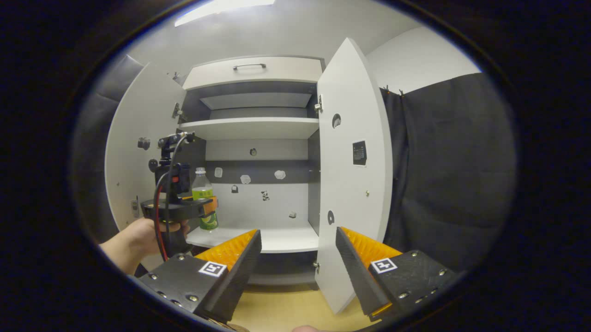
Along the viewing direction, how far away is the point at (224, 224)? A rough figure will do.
approximately 58 cm
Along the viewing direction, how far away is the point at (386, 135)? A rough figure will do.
approximately 16 cm
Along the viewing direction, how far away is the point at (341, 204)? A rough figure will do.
approximately 28 cm
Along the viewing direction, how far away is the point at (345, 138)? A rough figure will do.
approximately 26 cm
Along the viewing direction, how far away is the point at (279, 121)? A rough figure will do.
approximately 41 cm
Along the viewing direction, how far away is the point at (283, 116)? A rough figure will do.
approximately 67 cm
